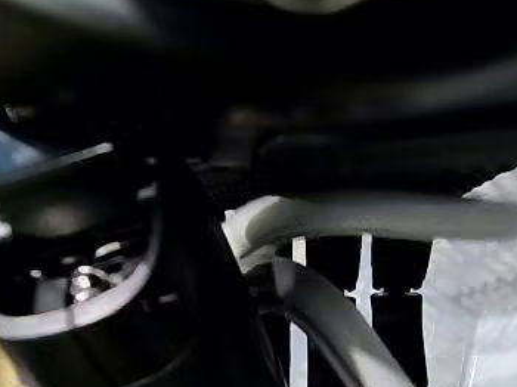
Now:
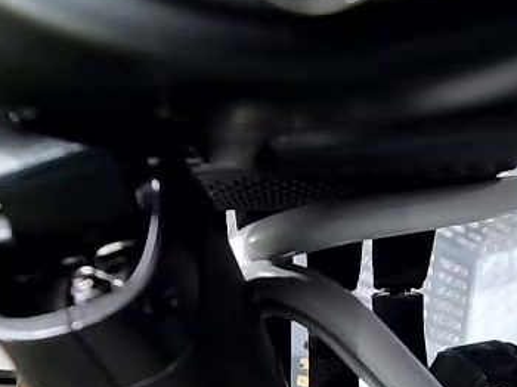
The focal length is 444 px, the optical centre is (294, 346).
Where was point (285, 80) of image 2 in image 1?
on the gripper
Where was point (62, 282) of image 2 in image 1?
on the gripper
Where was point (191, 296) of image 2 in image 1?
on the gripper
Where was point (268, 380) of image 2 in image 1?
on the gripper
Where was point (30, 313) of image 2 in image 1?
on the gripper
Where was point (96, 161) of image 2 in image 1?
on the gripper
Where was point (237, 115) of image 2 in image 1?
on the gripper
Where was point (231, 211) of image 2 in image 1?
on the gripper
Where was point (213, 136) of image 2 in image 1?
on the gripper
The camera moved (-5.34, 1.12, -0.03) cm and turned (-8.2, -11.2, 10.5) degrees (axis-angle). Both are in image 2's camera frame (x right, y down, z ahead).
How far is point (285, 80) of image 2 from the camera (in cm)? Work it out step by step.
In image 1: it moves with the camera, so can't triangulate
Depth ≈ 4.3 cm
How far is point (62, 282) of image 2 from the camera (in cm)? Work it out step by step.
In image 1: it moves with the camera, so can't triangulate
Depth ≈ 5.3 cm
